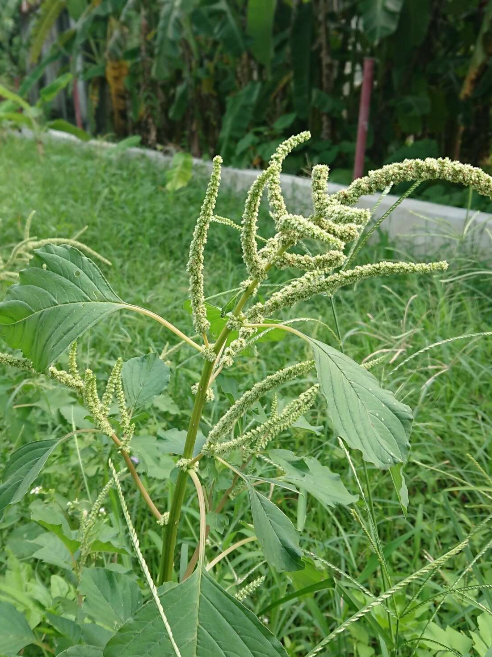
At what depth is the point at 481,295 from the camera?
85.9 inches

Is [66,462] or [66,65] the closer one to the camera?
[66,462]

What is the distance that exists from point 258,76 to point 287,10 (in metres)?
0.51

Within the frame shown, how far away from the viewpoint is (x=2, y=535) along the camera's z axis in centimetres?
123

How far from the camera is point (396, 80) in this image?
387 cm

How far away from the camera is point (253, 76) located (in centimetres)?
483

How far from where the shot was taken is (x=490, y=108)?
4.10 meters

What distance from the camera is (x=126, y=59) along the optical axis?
5.69 m

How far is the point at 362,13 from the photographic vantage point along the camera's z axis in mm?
3709

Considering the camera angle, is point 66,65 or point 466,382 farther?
point 66,65

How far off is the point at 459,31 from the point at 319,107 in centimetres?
99

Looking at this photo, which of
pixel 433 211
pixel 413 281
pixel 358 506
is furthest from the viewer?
pixel 433 211

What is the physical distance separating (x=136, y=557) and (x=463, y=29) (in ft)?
12.8

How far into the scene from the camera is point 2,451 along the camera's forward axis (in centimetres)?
148

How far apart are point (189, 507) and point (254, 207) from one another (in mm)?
836

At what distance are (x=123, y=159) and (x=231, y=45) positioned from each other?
140 cm

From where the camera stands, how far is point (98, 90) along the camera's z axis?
7323 millimetres

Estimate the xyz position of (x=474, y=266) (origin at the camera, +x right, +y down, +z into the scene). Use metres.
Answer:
(0.85, -0.23, 2.36)

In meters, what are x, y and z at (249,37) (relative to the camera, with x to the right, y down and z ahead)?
(0.02, -2.01, 4.31)

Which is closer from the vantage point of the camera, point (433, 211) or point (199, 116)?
point (433, 211)

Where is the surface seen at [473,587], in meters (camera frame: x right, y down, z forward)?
(0.28, 0.31, 0.79)

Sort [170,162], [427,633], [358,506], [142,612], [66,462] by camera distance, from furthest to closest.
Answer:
[170,162], [66,462], [358,506], [427,633], [142,612]

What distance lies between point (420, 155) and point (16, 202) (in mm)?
2322
